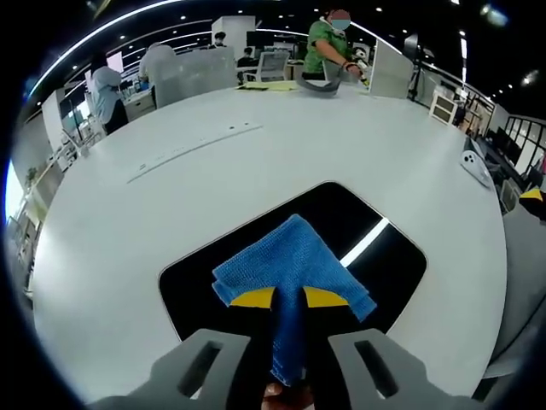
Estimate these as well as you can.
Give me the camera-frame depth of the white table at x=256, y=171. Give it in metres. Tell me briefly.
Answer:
0.240m, roughly.
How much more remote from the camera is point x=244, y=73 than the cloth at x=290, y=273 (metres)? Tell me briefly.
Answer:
I'd say 2.008m.
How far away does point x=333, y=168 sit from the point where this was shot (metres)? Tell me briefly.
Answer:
Maybe 0.249m.
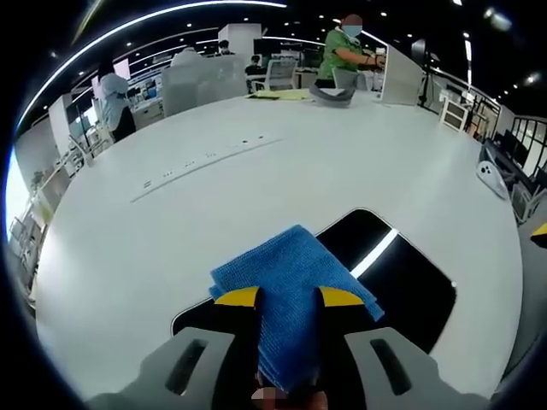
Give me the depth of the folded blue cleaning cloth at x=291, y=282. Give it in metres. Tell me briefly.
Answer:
0.117m, roughly.
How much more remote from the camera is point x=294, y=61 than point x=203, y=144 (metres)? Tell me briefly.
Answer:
I'd say 1.594m.
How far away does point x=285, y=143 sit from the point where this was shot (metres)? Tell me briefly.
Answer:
Maybe 0.325m.
